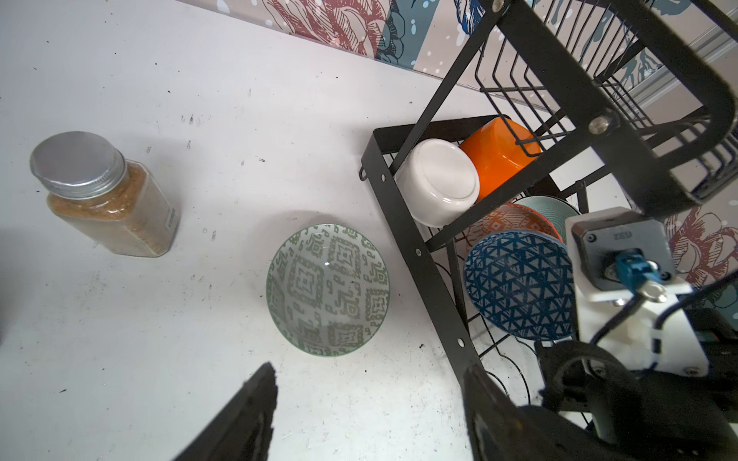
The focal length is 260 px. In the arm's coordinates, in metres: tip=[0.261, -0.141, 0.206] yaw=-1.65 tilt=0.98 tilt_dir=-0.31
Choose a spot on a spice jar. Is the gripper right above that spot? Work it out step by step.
Spice jar: pixel (108, 196)
Going straight down, the gripper lands at: (301, 371)
Error right in the image ≈ -0.155 m
Error up in the image ≈ 0.102 m
Image right, in the arm's axes = (cos(yaw), sin(yaw)) = (cos(-1.65), sin(-1.65)) = (-0.079, -0.997)
Image up, in the arm's axes = (-sin(yaw), cos(yaw)) = (0.997, -0.079)
Move = error right × image right + error up × image up = -0.155 × (-0.079, -0.997) + 0.102 × (0.997, -0.079) = (0.114, 0.146) m
New position = tip + move = (0.261, -0.141) + (0.114, 0.146) = (0.375, 0.005) m
Length of the move = √(0.114² + 0.146²) = 0.185 m
Lined up (within 0.02 m)? 0.185 ≥ 0.02, so no
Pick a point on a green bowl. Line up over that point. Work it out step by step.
Green bowl: pixel (327, 290)
Going straight down, the gripper lands at: (301, 371)
Error right in the image ≈ 0.020 m
Error up in the image ≈ 0.075 m
Image right, in the arm's axes = (cos(yaw), sin(yaw)) = (cos(-1.65), sin(-1.65)) = (-0.079, -0.997)
Image up, in the arm's axes = (-sin(yaw), cos(yaw)) = (0.997, -0.079)
Move = error right × image right + error up × image up = 0.020 × (-0.079, -0.997) + 0.075 × (0.997, -0.079) = (0.073, -0.026) m
New position = tip + move = (0.261, -0.141) + (0.073, -0.026) = (0.334, -0.167) m
Length of the move = √(0.073² + (-0.026)²) = 0.077 m
Lined up to begin with (within 0.02 m)? 0.077 ≥ 0.02, so no
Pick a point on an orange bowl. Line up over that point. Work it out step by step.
Orange bowl: pixel (499, 155)
Going straight down, the gripper lands at: (301, 371)
Error right in the image ≈ 0.223 m
Error up in the image ≈ 0.236 m
Image right, in the arm's axes = (cos(yaw), sin(yaw)) = (cos(-1.65), sin(-1.65)) = (-0.079, -0.997)
Image up, in the arm's axes = (-sin(yaw), cos(yaw)) = (0.997, -0.079)
Move = error right × image right + error up × image up = 0.223 × (-0.079, -0.997) + 0.236 × (0.997, -0.079) = (0.218, -0.241) m
New position = tip + move = (0.261, -0.141) + (0.218, -0.241) = (0.479, -0.382) m
Length of the move = √(0.218² + (-0.241)²) = 0.325 m
Lined up to begin with (within 0.02 m)? 0.325 ≥ 0.02, so no
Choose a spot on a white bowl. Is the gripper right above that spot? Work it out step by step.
White bowl: pixel (440, 183)
Going straight down, the gripper lands at: (301, 371)
Error right in the image ≈ 0.138 m
Error up in the image ≈ 0.188 m
Image right, in the arm's axes = (cos(yaw), sin(yaw)) = (cos(-1.65), sin(-1.65)) = (-0.079, -0.997)
Image up, in the arm's axes = (-sin(yaw), cos(yaw)) = (0.997, -0.079)
Move = error right × image right + error up × image up = 0.138 × (-0.079, -0.997) + 0.188 × (0.997, -0.079) = (0.177, -0.152) m
New position = tip + move = (0.261, -0.141) + (0.177, -0.152) = (0.438, -0.293) m
Length of the move = √(0.177² + (-0.152)²) = 0.233 m
Lined up (within 0.02 m)? 0.233 ≥ 0.02, so no
